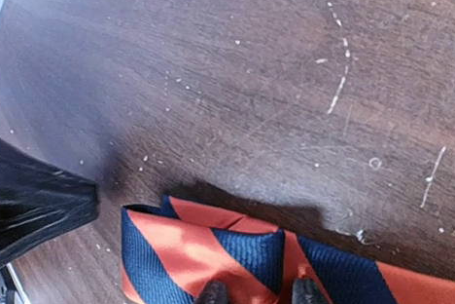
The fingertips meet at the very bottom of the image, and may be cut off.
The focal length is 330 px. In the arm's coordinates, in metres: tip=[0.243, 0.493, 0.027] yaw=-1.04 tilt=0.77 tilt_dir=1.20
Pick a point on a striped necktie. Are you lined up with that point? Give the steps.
Striped necktie: at (182, 245)
Where the gripper would land if lowered straight down: (259, 294)
Offset right in the picture ≈ -0.020 m
Offset up in the picture ≈ 0.017 m
Picture right, in the arm's axes = (cos(yaw), sin(yaw)) = (cos(-1.04), sin(-1.04)) = (0.506, -0.862)
Picture up, in the arm's axes = (-sin(yaw), cos(yaw)) = (0.862, 0.506)
Move = offset right · picture right + offset up · picture up = -0.020 · (0.506, -0.862) + 0.017 · (0.862, 0.506) = (0.005, 0.026) m
Target = tip + move = (0.243, 0.493) + (0.005, 0.026) = (0.248, 0.519) m
Distance to move = √(0.005² + 0.026²) = 0.026 m
Lined up (within 0.02 m)? 0.026 ≥ 0.02, so no
